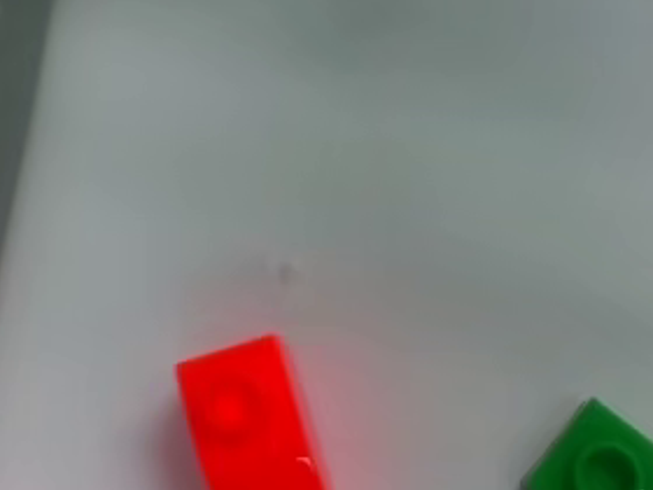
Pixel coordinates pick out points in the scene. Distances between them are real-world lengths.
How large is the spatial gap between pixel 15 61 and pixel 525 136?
0.08m

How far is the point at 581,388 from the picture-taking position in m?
0.21

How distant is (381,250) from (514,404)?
0.098ft

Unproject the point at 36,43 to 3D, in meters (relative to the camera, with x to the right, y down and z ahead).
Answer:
(-0.044, -0.031, 0.212)

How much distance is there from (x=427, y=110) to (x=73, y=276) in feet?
0.20

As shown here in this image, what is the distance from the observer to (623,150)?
21.5cm

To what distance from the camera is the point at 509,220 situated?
215 mm

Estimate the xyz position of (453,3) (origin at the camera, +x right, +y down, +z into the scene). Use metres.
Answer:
(0.020, -0.037, 0.220)

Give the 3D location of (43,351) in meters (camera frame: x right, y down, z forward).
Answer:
(-0.044, 0.016, 0.218)

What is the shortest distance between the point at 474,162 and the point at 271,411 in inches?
1.99

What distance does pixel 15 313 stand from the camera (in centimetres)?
22.0

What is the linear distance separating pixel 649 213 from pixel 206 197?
0.218ft

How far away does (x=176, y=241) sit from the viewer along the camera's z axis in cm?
21.9

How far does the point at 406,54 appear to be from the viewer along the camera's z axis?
220 mm

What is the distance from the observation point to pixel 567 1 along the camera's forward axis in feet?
0.72

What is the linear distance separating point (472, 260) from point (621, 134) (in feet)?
0.10

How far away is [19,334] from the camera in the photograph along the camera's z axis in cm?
21.9

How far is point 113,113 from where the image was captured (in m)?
0.22
